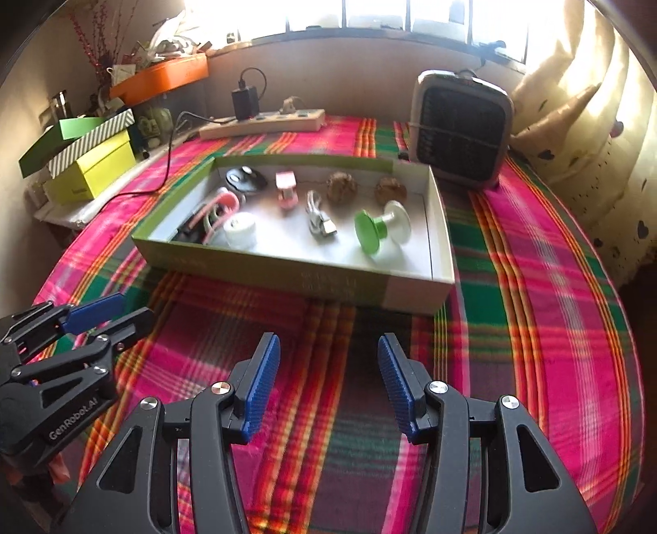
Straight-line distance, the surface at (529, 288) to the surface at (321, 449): 19.4 centimetres.
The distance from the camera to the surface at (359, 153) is 31.3 centimetres.
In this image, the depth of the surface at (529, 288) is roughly 15.9 centimetres.
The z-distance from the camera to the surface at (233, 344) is 14.3 centimetres.
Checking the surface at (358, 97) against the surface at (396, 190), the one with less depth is the surface at (396, 190).
